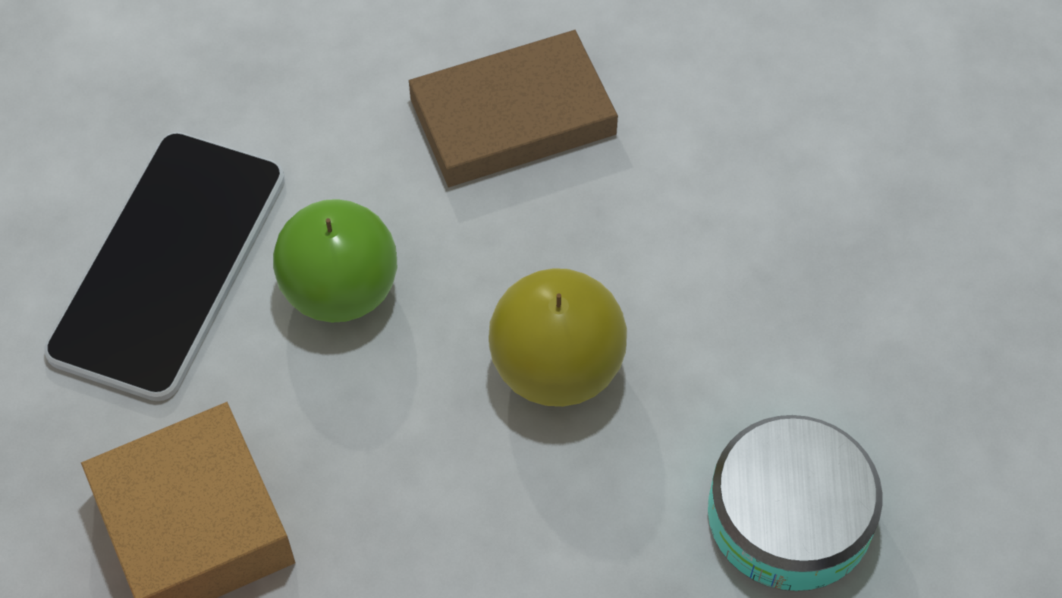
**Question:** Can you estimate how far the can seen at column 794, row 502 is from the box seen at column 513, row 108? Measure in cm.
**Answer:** Approx. 28.8 centimetres.

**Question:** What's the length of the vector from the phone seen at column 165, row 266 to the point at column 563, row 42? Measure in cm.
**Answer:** Approx. 26.4 centimetres.

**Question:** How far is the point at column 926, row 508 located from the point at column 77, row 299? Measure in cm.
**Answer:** Approx. 46.7 centimetres.

